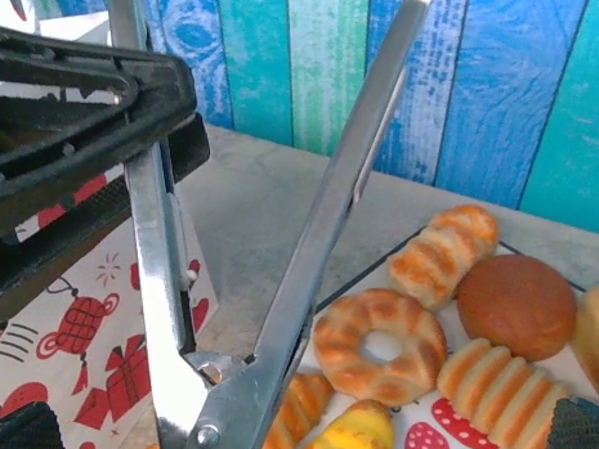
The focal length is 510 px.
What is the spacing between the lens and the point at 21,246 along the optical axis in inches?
4.86

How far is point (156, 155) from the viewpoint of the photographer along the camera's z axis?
4.86 inches

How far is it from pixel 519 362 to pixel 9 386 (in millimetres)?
327

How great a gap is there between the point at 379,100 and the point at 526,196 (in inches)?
18.23

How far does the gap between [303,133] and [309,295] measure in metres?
0.549

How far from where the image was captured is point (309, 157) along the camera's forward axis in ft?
2.065

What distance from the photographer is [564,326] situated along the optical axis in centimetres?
38.3

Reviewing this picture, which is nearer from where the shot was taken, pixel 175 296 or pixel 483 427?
pixel 175 296

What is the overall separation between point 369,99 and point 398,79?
1.1 centimetres

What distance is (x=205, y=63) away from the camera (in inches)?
26.15

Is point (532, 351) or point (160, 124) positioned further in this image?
point (532, 351)

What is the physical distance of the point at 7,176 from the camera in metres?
0.108

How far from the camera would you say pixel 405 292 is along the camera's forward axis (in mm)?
428

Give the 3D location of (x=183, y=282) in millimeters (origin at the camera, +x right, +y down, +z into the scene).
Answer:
(-27, 14, 117)

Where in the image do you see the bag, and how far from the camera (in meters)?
(77,333), 0.303 meters

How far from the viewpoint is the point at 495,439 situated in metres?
0.337

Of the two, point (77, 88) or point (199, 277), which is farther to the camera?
point (199, 277)

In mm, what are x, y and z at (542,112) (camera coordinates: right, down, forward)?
(230, -106, 483)
